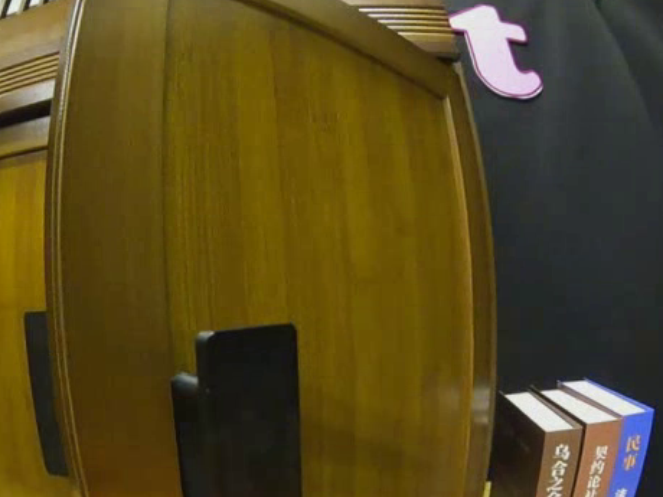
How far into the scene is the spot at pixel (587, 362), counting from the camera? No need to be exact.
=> 82 cm
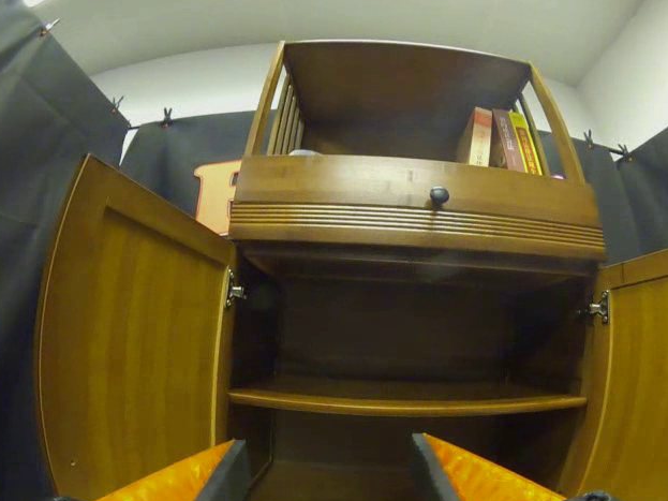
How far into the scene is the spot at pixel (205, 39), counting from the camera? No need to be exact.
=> 173 cm
